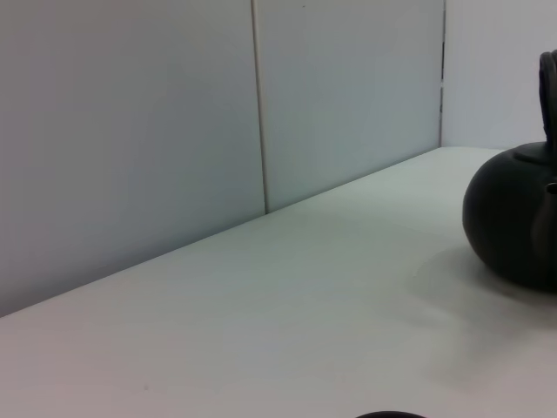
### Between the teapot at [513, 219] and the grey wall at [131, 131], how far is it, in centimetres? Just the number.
30.2

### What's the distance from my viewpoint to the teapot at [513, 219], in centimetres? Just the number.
34.3

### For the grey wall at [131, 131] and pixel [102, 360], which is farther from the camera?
grey wall at [131, 131]

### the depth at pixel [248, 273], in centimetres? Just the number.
42.9

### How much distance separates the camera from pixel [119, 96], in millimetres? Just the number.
435

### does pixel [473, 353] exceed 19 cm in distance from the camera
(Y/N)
Y.

